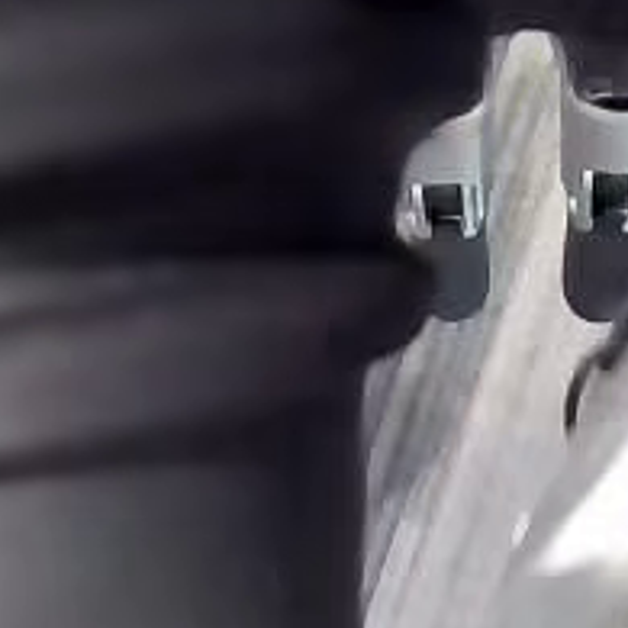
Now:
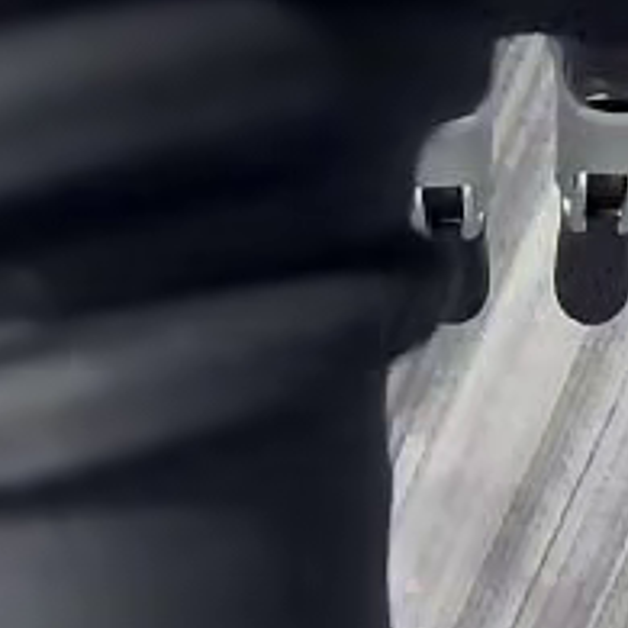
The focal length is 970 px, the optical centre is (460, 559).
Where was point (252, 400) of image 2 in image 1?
on the gripper
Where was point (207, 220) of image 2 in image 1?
on the gripper
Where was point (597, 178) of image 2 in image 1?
on the gripper
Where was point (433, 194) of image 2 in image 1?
on the gripper
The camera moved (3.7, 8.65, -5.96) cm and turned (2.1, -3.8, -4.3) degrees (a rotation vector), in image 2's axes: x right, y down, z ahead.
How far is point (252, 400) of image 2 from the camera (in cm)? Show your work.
Match in image 1: it moves with the camera, so can't triangulate
Depth by eye ≈ 5.8 cm
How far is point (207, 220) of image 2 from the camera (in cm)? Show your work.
Match in image 1: it moves with the camera, so can't triangulate
Depth by eye ≈ 5.4 cm
